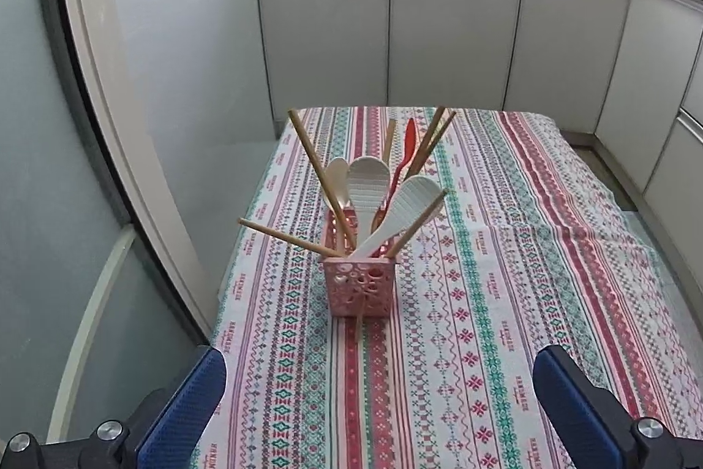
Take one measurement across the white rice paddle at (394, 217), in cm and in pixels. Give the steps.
Real size ~ 10.4 cm
Endpoints: (358, 258), (430, 178)
Apparent size = sqrt((430 - 358)**2 + (258 - 178)**2) = 108 px
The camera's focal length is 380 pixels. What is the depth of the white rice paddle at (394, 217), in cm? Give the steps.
Distance from the camera = focal length * real size / apparent size = 380 * 10.4 / 108 = 36.6 cm
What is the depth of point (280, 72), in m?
1.12
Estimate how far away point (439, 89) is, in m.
1.17
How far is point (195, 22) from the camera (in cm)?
60.6
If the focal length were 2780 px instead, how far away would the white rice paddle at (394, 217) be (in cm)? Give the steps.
Distance from the camera = focal length * real size / apparent size = 2780 * 10.4 / 108 = 267.7 cm
